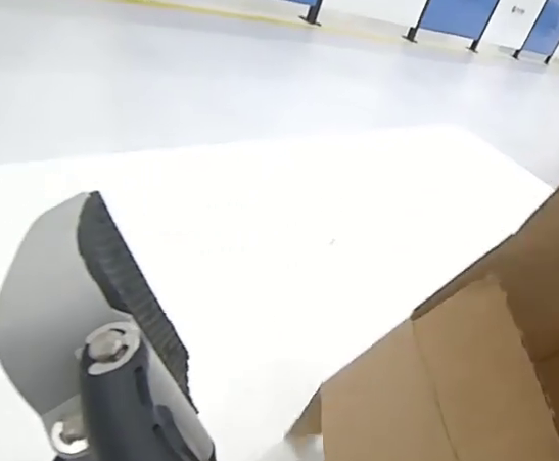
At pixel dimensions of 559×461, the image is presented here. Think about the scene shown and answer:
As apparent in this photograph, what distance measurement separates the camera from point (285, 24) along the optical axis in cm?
333.2

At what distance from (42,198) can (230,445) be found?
20.0cm

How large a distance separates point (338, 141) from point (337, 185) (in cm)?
9.4

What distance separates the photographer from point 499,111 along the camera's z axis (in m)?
3.580

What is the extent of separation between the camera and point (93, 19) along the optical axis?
230.9 centimetres

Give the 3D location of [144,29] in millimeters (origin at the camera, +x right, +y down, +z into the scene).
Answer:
(-633, -952, 2432)

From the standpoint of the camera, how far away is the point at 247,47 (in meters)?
2.718

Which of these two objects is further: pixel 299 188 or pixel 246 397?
pixel 299 188

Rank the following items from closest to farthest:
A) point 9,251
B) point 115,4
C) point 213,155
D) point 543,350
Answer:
1. point 543,350
2. point 9,251
3. point 213,155
4. point 115,4

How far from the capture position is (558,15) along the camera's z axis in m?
5.231

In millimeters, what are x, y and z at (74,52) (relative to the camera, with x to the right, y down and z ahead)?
(-776, -680, 2013)

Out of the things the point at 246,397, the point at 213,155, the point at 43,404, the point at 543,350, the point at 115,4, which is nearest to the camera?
the point at 43,404

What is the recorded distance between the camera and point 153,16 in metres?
2.589

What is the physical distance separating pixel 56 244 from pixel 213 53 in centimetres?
257.0

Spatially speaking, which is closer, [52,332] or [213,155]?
[52,332]

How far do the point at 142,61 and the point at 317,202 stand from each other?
6.395ft

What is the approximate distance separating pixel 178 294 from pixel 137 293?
0.679 feet

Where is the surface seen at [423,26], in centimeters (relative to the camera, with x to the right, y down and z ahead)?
(130.8, -190.2, 430.5)

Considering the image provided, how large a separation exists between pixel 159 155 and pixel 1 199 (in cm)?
12.0

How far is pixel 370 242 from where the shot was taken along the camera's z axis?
1.336 ft

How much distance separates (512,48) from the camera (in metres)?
5.185

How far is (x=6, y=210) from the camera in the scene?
0.327m

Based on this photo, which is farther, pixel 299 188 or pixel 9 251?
pixel 299 188
